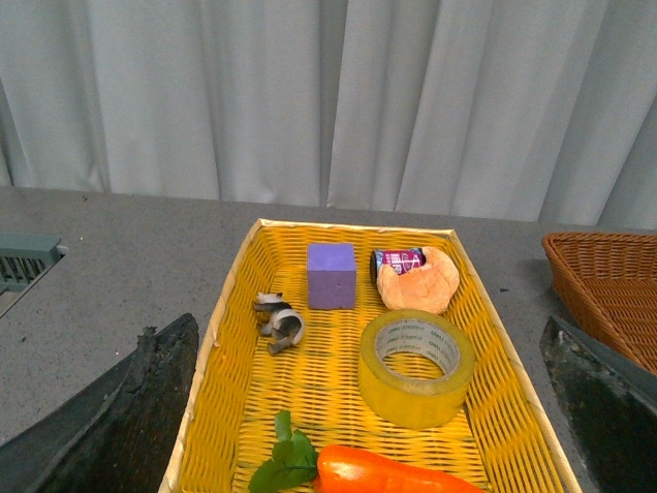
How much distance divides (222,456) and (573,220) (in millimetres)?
719

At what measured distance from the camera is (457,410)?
373 mm

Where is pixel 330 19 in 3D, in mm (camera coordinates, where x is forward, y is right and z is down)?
(597, 2, -328)

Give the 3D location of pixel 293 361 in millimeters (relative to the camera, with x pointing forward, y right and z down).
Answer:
(430, -36, 120)

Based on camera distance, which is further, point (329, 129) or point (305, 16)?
point (329, 129)

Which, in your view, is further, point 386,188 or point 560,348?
point 386,188

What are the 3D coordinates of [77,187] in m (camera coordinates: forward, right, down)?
(0.752, -0.459, -0.108)

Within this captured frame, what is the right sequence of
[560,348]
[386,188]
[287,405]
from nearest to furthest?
[560,348] → [287,405] → [386,188]

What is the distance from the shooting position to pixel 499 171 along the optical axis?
69.4 cm

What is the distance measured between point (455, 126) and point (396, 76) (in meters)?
0.120

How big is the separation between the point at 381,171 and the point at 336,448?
1.615 feet

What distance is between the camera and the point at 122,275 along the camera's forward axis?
55.0 centimetres

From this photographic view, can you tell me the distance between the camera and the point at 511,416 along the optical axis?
343 mm

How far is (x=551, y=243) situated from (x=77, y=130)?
0.770 m

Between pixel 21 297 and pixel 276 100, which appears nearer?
pixel 21 297

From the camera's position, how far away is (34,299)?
50.3 cm

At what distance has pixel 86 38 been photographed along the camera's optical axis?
62.5 cm

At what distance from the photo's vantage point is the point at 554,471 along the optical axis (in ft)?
0.943

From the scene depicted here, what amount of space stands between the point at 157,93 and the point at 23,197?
31.9 centimetres

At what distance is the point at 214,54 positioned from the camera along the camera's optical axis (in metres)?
0.633

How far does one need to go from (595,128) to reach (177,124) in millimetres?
681

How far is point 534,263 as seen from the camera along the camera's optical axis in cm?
63.0

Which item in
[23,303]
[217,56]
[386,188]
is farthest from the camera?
[386,188]
